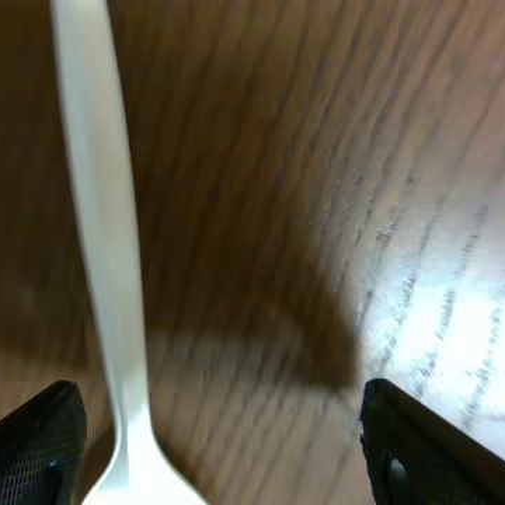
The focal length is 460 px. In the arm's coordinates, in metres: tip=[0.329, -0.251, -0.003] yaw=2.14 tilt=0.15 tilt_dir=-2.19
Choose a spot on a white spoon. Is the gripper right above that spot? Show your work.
White spoon: pixel (139, 479)
Where the gripper would land: (216, 390)
Error right in the picture ≈ -0.018 m
Error up in the picture ≈ -0.025 m
Picture right, in the arm's axes = (cos(yaw), sin(yaw)) = (cos(2.14), sin(2.14)) = (-0.539, 0.842)
Picture up, in the arm's axes = (-sin(yaw), cos(yaw)) = (-0.842, -0.539)
Move = error right × picture right + error up × picture up = -0.018 × (-0.539, 0.842) + (-0.025) × (-0.842, -0.539) = (0.031, -0.002) m
Goal = tip + move = (0.329, -0.251) + (0.031, -0.002) = (0.360, -0.253) m
Length of the move = √(0.031² + (-0.002)²) = 0.031 m
Lined up (within 0.02 m)? 0.031 ≥ 0.02, so no
